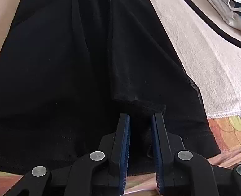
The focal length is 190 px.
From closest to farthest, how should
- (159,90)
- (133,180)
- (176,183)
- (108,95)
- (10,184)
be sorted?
1. (176,183)
2. (10,184)
3. (133,180)
4. (108,95)
5. (159,90)

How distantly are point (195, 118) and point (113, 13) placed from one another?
16.4cm

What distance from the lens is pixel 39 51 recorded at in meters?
0.165

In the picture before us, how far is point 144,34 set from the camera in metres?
0.225

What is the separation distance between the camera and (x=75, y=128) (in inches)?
5.48

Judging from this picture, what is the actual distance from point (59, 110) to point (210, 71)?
0.689ft

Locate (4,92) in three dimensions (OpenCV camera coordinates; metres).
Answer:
(-0.093, -0.001, 0.131)

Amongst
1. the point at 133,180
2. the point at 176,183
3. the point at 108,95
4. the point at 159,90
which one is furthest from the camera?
the point at 159,90

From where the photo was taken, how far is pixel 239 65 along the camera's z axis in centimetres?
29.9

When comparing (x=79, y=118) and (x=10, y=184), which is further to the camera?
(x=79, y=118)

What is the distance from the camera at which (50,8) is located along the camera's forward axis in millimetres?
204

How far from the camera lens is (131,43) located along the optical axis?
212 millimetres

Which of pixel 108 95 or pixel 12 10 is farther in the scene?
pixel 12 10

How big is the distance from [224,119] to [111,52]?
154 millimetres

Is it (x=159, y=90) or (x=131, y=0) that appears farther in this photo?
(x=131, y=0)

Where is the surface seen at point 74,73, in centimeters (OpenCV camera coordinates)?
(-4.1, -2.1, 16.6)

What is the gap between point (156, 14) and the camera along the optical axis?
0.906 feet

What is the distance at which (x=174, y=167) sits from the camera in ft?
0.235

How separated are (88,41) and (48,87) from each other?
0.238ft

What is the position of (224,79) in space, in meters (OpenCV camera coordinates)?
(0.152, -0.023, 0.249)

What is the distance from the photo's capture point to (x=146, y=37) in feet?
0.732

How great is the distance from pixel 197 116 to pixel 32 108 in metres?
0.152

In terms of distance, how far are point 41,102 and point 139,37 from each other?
0.140m
